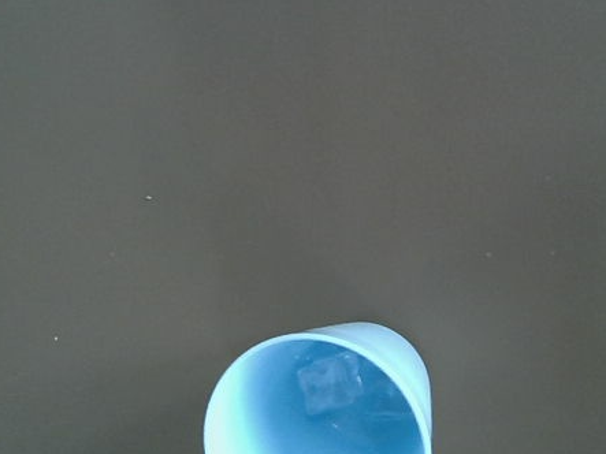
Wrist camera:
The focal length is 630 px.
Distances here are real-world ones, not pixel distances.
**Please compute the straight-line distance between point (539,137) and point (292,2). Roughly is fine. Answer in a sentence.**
I get 13 centimeters.

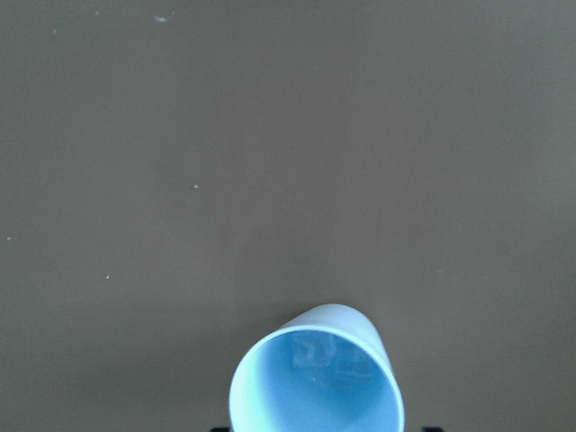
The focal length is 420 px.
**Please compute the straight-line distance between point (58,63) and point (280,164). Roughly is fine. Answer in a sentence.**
I get 19 centimeters.

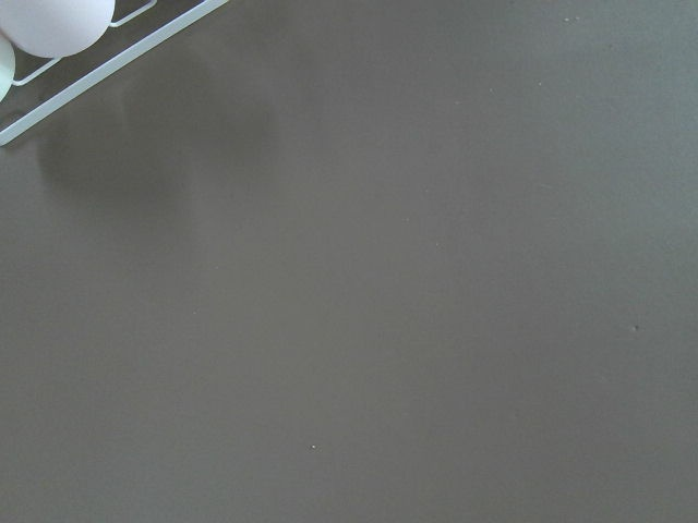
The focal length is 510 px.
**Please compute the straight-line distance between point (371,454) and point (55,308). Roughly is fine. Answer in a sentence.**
I get 27 centimeters.

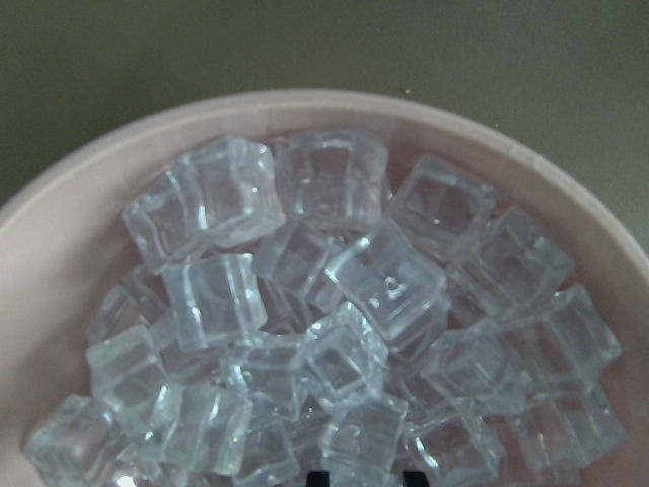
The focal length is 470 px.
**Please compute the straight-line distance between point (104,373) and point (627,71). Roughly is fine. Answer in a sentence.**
I get 22 centimeters.

